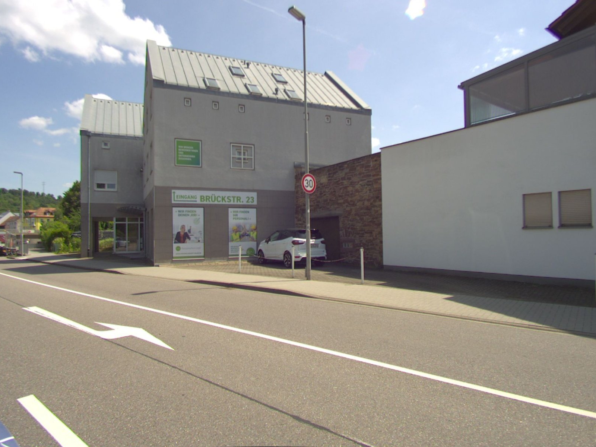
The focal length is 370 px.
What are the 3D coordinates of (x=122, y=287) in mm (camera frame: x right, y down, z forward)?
(-5273, 1864, 10797)

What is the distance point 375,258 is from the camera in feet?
50.5

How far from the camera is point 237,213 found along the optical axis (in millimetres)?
18655

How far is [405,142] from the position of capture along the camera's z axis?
1344cm

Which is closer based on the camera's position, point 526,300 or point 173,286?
point 526,300

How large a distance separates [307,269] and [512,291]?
7785 millimetres

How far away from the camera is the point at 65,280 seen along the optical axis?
42.2ft

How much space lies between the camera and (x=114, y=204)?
83.5 ft

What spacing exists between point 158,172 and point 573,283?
15.7 m

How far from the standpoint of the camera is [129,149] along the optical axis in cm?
2605

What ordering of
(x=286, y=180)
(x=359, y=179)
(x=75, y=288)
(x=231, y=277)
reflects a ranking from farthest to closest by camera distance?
(x=286, y=180), (x=359, y=179), (x=231, y=277), (x=75, y=288)

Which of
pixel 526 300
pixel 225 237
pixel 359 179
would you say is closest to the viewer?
pixel 526 300

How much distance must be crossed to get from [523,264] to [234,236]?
40.2 ft

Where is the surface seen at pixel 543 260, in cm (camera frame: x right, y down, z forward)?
(640, 95, 1026)

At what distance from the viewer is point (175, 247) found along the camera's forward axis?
17.3m

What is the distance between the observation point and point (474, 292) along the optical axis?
30.6 feet

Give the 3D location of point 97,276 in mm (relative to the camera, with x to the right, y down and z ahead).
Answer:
(-8162, 2108, 14580)

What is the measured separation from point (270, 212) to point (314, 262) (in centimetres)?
496

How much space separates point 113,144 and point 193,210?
12319 millimetres

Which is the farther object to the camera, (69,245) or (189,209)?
(69,245)

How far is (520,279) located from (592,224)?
6.98ft

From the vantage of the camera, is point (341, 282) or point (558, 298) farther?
point (341, 282)

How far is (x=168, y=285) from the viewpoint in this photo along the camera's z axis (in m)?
11.1
